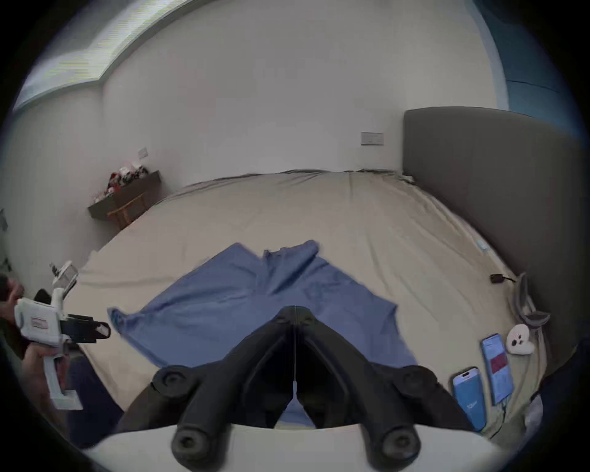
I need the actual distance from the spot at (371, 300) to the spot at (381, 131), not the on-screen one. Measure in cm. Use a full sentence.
The actual distance between the spot at (371, 300) and the spot at (381, 131) is close to 123.7 cm.
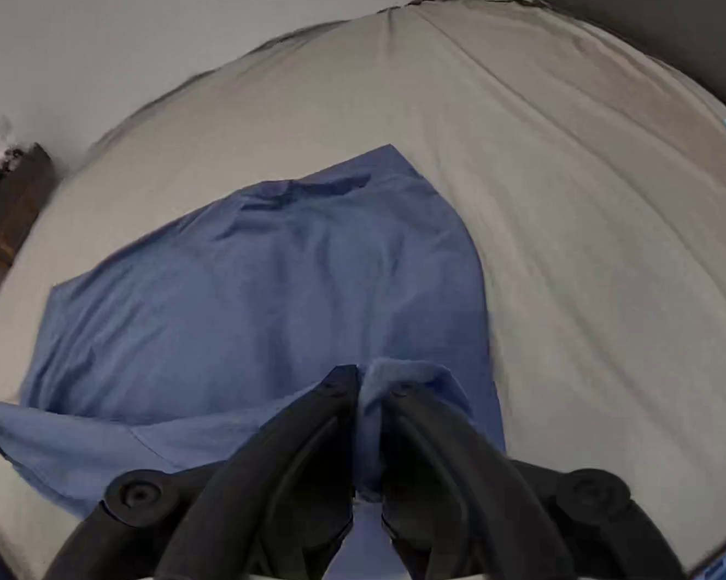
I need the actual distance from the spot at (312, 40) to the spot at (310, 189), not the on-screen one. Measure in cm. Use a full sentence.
The actual distance between the spot at (312, 40) and the spot at (310, 189) is close to 75.3 cm.
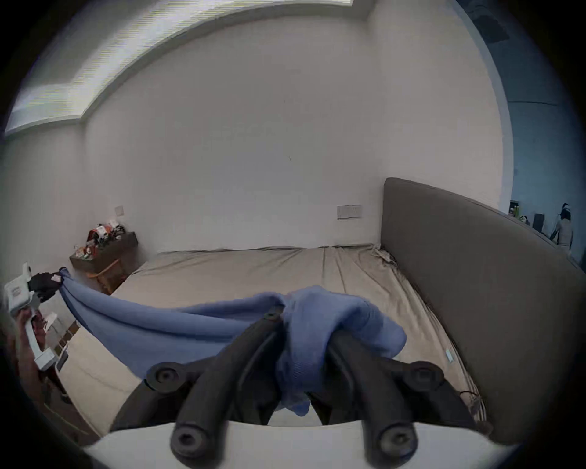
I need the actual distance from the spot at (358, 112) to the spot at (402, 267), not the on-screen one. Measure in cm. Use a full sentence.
The actual distance between the spot at (358, 112) and the spot at (402, 267) is close to 99.6 cm.
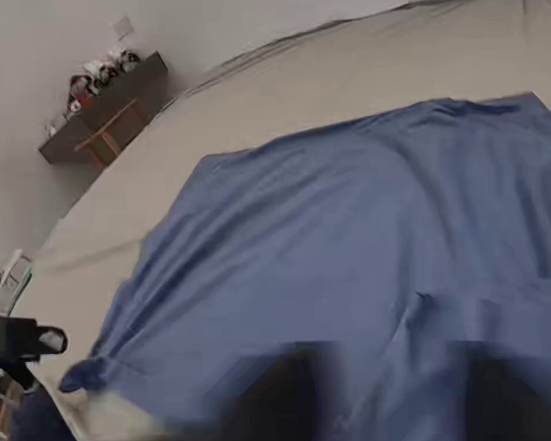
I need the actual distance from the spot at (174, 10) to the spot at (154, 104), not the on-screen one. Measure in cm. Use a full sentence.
The actual distance between the spot at (174, 10) and the spot at (154, 104) is close to 54.8 cm.
